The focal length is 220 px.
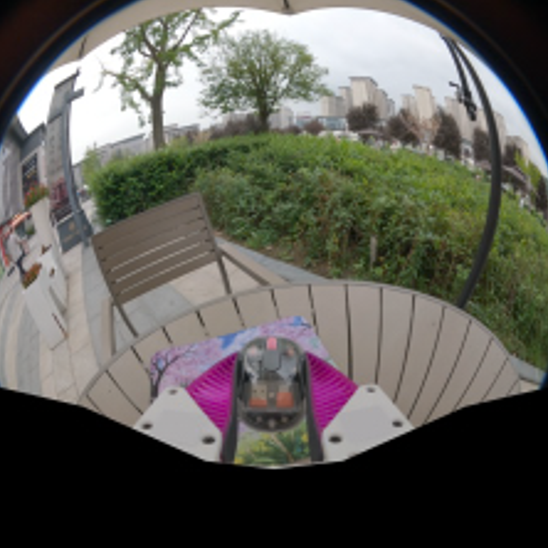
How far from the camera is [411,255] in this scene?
4.098 feet

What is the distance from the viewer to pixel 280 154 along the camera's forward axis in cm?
240.2

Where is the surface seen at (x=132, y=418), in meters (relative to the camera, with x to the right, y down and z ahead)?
(-0.202, 0.206, 0.198)

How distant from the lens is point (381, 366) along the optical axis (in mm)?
260

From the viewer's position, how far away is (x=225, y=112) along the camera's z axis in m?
4.584

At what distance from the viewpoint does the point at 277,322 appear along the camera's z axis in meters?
0.351

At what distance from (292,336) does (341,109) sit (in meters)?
6.403

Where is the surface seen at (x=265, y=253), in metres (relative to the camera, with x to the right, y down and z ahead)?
(-0.082, -0.200, 2.048)

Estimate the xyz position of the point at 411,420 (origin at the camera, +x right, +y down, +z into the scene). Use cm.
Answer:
(17.5, 18.8, 18.0)

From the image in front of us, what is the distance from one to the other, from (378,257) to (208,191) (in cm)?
199.8

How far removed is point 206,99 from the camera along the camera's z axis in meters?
4.060

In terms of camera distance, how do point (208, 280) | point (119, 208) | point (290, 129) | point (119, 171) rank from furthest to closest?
point (290, 129)
point (119, 208)
point (119, 171)
point (208, 280)

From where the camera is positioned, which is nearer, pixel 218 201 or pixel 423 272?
pixel 423 272

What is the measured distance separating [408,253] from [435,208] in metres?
0.387

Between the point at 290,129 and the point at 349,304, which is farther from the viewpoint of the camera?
the point at 290,129

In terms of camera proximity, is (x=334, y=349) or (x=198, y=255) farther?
(x=198, y=255)

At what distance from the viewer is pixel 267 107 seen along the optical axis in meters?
5.069

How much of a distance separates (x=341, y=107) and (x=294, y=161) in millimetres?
4179

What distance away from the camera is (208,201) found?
242.0cm

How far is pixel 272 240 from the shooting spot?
6.927 feet

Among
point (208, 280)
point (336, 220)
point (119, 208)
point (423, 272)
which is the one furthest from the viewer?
point (119, 208)

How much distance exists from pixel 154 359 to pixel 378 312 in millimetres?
390

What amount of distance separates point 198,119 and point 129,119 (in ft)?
6.260
